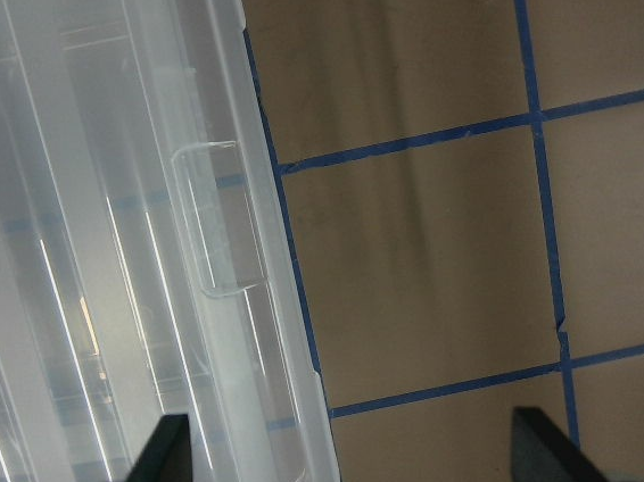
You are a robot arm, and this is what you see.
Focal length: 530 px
estimated depth of the point at (378,200):
48.0cm
3D dist the point at (512,151) to the point at (539,339):
18.1cm
the point at (101,32) vs the point at (346,331) farther:
The point at (346,331)
distance between the point at (640,308) and the point at (294,166):
35.5cm
distance the point at (346,331) to the point at (101,32):
33.2cm
camera range to the point at (640,308):
51.2cm
